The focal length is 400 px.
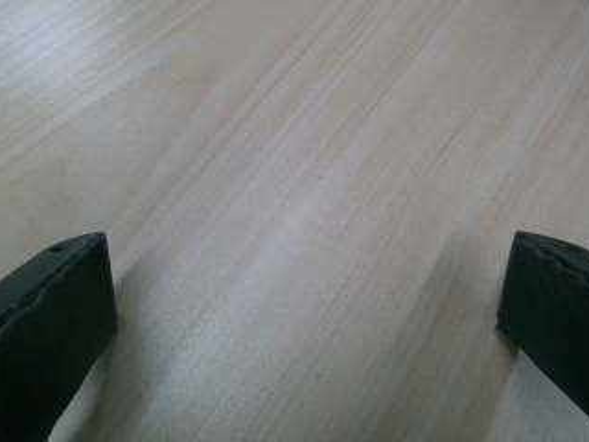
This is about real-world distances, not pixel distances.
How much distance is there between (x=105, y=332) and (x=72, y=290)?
0.019m

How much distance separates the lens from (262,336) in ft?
0.315

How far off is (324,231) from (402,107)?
5.2 cm

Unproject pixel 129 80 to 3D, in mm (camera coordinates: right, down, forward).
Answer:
(-55, -47, 130)

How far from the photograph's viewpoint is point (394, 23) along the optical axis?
0.491ft

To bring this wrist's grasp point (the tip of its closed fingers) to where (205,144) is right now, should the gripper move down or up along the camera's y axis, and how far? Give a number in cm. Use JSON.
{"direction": "up", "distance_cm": 3.1}

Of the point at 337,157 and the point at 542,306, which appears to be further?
the point at 337,157

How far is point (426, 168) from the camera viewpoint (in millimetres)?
121

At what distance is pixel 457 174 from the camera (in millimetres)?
121

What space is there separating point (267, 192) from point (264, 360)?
0.046m

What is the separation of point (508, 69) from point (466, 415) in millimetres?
114

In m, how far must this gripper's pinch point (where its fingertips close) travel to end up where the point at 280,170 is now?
0.023

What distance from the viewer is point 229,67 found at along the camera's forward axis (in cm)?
13.5

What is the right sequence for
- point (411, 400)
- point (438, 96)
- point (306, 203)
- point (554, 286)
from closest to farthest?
point (554, 286)
point (411, 400)
point (306, 203)
point (438, 96)

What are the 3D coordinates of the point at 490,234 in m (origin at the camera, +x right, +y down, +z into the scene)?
(0.053, 0.004, 0.112)

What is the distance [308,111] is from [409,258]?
0.183 feet

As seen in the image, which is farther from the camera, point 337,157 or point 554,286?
point 337,157

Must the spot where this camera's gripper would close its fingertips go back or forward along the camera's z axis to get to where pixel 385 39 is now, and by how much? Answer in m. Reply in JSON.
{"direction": "forward", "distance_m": 0.032}

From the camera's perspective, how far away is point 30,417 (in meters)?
0.059

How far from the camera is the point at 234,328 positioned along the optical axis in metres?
0.096

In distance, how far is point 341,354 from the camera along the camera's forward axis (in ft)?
0.313

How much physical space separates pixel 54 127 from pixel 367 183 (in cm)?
9.7

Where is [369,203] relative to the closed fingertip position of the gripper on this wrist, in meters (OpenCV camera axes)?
(0.019, -0.012, 0.000)

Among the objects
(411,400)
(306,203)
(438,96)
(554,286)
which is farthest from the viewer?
(438,96)

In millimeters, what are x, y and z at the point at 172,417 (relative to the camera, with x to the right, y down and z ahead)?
(-27, 43, 86)

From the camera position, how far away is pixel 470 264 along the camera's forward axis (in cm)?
10.8

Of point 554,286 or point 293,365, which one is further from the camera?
point 293,365
